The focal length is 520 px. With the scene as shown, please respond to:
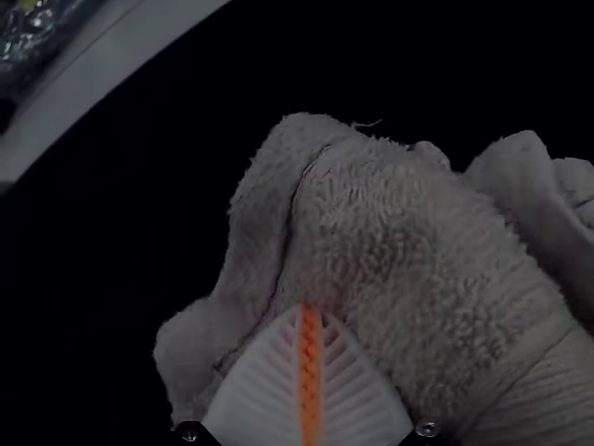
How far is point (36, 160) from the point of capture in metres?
0.347

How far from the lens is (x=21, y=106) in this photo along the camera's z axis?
0.543m

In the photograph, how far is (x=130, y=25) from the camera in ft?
1.457

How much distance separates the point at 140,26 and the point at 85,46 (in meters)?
0.137

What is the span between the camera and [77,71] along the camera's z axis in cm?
45.7

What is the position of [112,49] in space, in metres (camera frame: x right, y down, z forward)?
(-0.180, -0.174, 0.422)

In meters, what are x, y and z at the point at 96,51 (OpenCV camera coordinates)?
(-0.214, -0.189, 0.458)

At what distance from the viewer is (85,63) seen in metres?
0.454

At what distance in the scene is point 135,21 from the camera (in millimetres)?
443

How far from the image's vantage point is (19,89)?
58.2 cm

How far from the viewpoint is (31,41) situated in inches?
22.16

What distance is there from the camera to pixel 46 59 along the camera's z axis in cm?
58.5

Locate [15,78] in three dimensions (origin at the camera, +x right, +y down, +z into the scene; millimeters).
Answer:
(-404, -218, 572)
